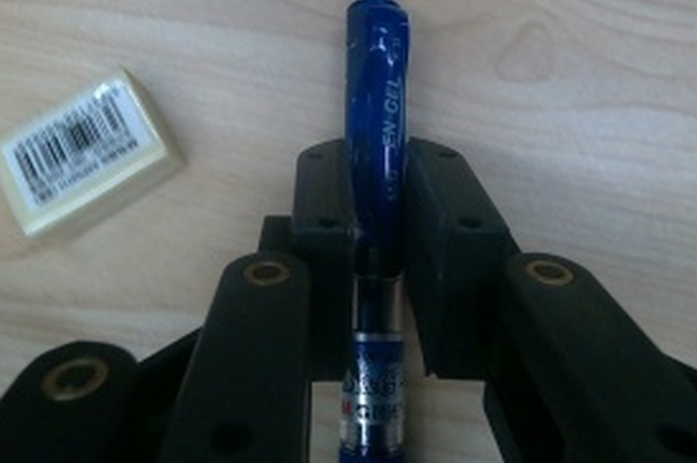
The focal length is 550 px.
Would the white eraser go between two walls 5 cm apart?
yep
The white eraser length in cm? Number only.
3.3
